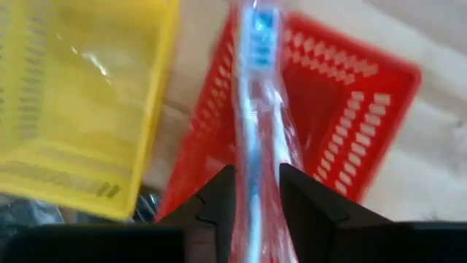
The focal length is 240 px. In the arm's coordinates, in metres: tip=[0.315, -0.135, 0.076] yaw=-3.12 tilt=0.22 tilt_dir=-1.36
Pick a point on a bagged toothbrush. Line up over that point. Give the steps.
Bagged toothbrush: at (257, 109)
Where the gripper would land: (255, 139)
Error right in the picture ~ 0.000 m
Error up in the picture ~ 0.028 m
Picture right, in the arm's axes = (cos(yaw), sin(yaw)) = (cos(-3.12), sin(-3.12)) = (-1.000, -0.022)
Picture up, in the arm's axes = (-sin(yaw), cos(yaw)) = (0.022, -1.000)
Move = error right * picture right + error up * picture up = 0.000 * (-1.000, -0.022) + 0.028 * (0.022, -1.000) = (0.001, -0.028) m
Target = tip + move = (0.315, -0.135) + (0.001, -0.028) = (0.316, -0.163) m
Distance to move = sqrt(0.001**2 + (-0.028)**2) = 0.028 m
Already lined up (within 0.02 m)? 0.028 >= 0.02, so no
